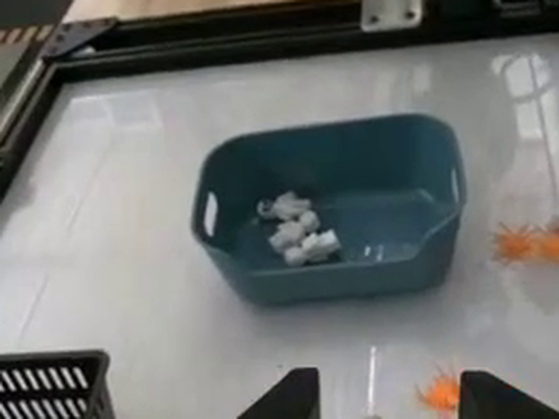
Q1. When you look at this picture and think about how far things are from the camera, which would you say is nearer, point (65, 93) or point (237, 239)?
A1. point (237, 239)

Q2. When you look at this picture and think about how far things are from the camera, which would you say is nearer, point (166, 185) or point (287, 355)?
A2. point (287, 355)

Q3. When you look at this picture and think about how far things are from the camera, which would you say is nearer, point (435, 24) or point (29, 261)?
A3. point (29, 261)

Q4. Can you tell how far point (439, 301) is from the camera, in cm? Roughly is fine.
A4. 40

